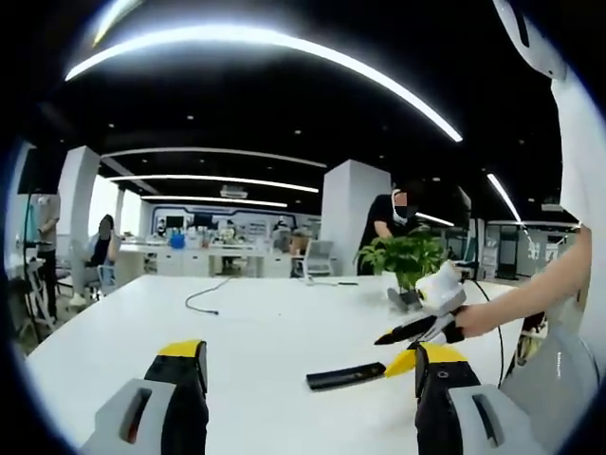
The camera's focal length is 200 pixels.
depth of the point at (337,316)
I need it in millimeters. Around 597 mm
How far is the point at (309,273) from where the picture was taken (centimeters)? Around 287.0 cm
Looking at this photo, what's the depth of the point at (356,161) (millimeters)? Around 3366 mm
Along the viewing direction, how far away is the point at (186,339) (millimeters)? Around 355 mm
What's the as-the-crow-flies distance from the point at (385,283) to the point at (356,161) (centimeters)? Around 300.6 cm
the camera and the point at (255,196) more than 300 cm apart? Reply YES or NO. YES
